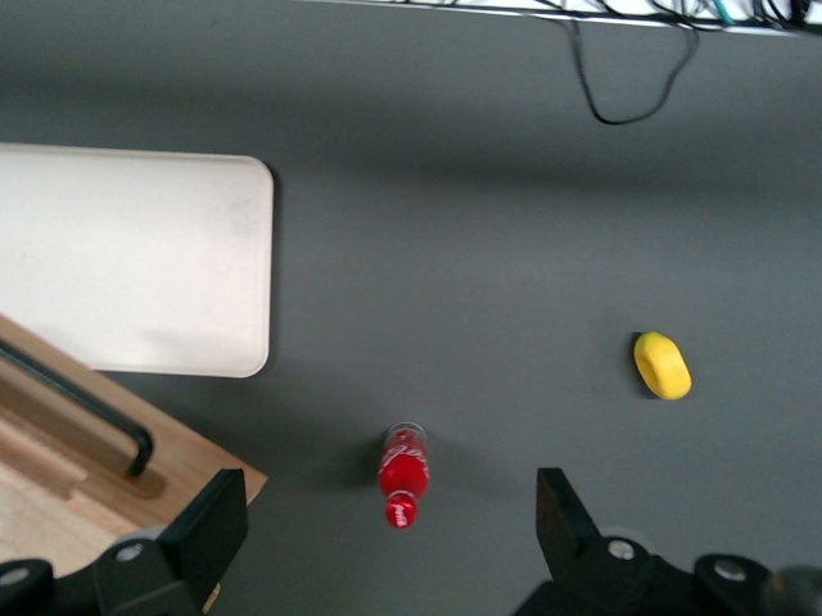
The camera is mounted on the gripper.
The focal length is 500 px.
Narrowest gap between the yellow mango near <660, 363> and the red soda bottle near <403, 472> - 10.5 inches
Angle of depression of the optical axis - 85 degrees
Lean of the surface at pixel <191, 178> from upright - 89 degrees
